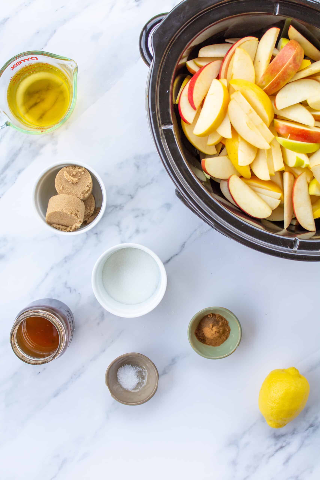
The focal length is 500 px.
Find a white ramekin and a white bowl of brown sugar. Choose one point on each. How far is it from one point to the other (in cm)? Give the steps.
White ramekin: pixel (117, 304), depth ≈ 65.1 cm
White bowl of brown sugar: pixel (69, 198), depth ≈ 61.6 cm
Difference in the image plane ≈ 14.7 cm
Depth difference = 65.1 − 61.6 = 3.5 cm
Straight-line distance = √(difference in the image plane² + depth difference²) = √(14.7² + 3.5²) = 15.1 cm
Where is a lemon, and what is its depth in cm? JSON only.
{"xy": [283, 396], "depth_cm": 62.3}
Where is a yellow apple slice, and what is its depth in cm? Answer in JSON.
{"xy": [303, 203], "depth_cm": 57.2}
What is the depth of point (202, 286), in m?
0.678
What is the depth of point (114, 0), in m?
0.662
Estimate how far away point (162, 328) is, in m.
0.683
